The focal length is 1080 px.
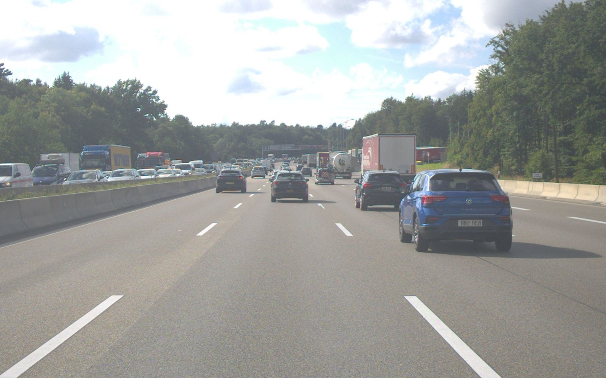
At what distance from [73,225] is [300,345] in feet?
66.6

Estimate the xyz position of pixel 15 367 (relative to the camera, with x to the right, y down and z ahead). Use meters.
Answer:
(-2.18, 1.39, 8.28)

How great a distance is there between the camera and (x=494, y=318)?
11304 mm

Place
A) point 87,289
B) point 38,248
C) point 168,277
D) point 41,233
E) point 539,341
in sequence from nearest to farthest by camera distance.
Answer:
point 539,341
point 87,289
point 168,277
point 38,248
point 41,233

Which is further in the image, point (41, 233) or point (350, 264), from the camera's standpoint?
point (41, 233)

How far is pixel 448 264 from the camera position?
17.5 meters

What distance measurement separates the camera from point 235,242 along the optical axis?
2264 centimetres

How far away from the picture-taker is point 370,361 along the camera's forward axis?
28.1 ft

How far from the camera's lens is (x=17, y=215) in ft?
82.0

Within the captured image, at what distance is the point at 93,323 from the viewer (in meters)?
10.7

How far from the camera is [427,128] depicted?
71.3 metres

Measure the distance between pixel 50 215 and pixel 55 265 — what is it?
11.2 metres

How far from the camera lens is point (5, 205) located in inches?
955

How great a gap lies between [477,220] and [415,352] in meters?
9.43

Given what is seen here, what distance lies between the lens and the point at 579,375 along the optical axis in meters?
8.12

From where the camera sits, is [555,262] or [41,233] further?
[41,233]

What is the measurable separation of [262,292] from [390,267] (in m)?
3.79

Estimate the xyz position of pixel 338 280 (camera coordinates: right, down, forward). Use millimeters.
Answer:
(523, 1321, 15079)

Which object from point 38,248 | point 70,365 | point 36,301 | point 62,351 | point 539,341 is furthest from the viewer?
point 38,248

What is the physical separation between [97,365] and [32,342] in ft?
4.65

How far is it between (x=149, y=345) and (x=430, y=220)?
10.4 meters

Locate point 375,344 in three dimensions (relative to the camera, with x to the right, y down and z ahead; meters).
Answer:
(0.65, 1.39, 9.46)

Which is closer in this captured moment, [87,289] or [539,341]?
[539,341]
